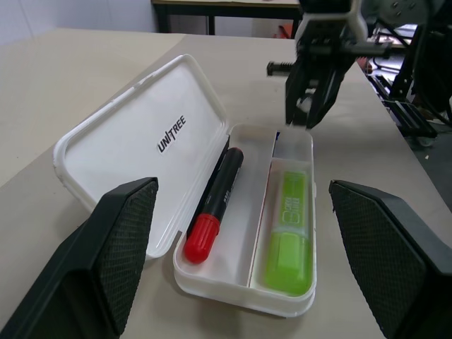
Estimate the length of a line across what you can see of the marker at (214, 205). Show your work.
True size ≈ 1.6 cm
Edges: (205, 201), (225, 210)
Size in the image = √((225 − 205)² + (210 − 201)²) = 22 px
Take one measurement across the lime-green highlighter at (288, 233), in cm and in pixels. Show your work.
True size ≈ 2.5 cm
Edges: (271, 233), (308, 233)
Size in the image = 308 − 271 = 37 px
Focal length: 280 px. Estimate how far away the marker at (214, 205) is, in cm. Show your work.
Depth = focal length × true size ÷ size in the image = 280 × 1.6 ÷ 22 = 20.4 cm
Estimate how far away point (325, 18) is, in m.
0.246
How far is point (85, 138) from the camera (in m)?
0.150
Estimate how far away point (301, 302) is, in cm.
14.5
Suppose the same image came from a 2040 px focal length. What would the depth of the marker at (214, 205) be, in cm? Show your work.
Depth = focal length × true size ÷ size in the image = 2040 × 1.6 ÷ 22 = 148.4 cm
